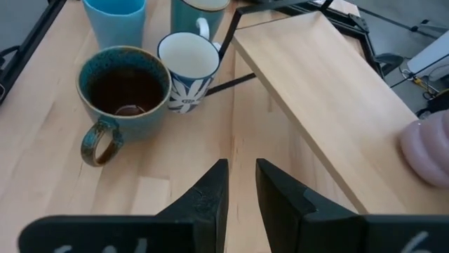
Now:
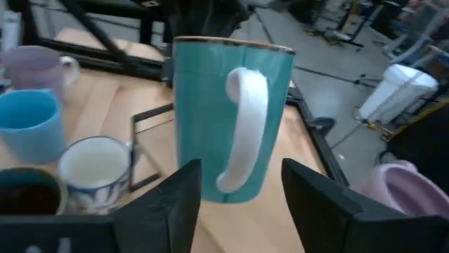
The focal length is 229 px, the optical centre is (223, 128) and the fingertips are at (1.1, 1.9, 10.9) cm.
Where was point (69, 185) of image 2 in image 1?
[170, 71]
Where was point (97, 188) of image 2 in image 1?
[193, 79]
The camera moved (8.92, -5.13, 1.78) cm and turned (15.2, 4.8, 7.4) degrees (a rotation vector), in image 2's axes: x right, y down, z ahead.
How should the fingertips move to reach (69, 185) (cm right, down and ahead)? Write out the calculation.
Same point in image 1: (170, 71)
Lens distortion: small
Without the rotation = (170, 71) rotated by (-15.2, -4.8, -7.4) degrees = (148, 141)
Parallax in x = 148 - 69 = 79 px
Pixels from centre = 148 - 223 = -75 px
Depth = (focal length × move right - pixels from centre × move ahead) / parallax = (229 × 8.92 - (-75) × 1.78) / 79 = (2042.68 - (-133.5)) / 79 = 2176.18 / 79 = 27.5 cm
Right of the camera ≈ -18.7 cm
Down from the camera ≈ 7.0 cm
Offset = (right, down, depth) - fingertips = (-18.7, 7.0, 27.5) - (1.1, 1.9, 10.9) = (-19.8, 5.1, 16.6) cm
Between the fingers? no
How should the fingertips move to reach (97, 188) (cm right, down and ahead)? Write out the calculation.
Same point in image 1: (193, 79)
Lens distortion: small
Without the rotation = (193, 79) rotated by (-15.2, -4.8, -7.4) degrees = (172, 146)
Parallax in x = 172 - 97 = 75 px
Pixels from centre = 172 - 223 = -51 px
Depth = (focal length × move right - pixels from centre × move ahead) / parallax = (229 × 8.92 - (-51) × 1.78) / 75 = (2042.68 - (-90.78)) / 75 = 2133.46 / 75 = 28.4 cm
Right of the camera ≈ -15.8 cm
Down from the camera ≈ 7.6 cm
Offset = (right, down, depth) - fingertips = (-15.8, 7.6, 28.4) - (1.1, 1.9, 10.9) = (-16.9, 5.7, 17.5) cm
Between the fingers? no
